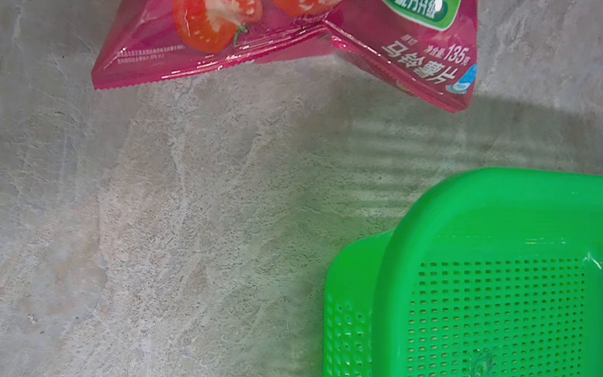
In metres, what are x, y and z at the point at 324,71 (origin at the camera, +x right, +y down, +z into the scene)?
(0.011, -0.071, 0.275)

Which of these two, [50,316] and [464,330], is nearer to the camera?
[50,316]

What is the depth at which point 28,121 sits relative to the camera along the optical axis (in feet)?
0.576

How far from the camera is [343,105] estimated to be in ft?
0.926

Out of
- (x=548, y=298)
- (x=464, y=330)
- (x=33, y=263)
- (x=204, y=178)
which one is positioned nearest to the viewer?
(x=33, y=263)

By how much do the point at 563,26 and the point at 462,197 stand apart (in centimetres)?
29.6

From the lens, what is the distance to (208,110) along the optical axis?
22.9 cm

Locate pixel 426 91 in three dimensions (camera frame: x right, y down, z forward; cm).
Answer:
(6.7, -5.0, 24.8)

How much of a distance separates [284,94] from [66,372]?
0.665 feet

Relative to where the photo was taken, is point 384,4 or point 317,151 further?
point 317,151

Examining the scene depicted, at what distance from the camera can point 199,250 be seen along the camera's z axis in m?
0.219

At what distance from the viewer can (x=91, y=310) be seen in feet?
0.603

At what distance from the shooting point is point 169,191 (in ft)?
0.697

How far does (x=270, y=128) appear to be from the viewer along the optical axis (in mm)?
251

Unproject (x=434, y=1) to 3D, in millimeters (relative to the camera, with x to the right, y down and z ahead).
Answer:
(56, -77, 203)

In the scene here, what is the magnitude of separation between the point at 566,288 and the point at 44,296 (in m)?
0.431

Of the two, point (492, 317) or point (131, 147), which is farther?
point (492, 317)

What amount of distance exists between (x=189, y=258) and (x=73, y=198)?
0.237 ft

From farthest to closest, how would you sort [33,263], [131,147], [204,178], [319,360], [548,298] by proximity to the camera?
[548,298], [319,360], [204,178], [131,147], [33,263]

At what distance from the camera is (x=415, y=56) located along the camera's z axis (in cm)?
22.0

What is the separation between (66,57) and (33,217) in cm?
8.2

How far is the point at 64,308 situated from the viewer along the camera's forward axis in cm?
17.7

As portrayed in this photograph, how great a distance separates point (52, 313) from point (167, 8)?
0.496 ft
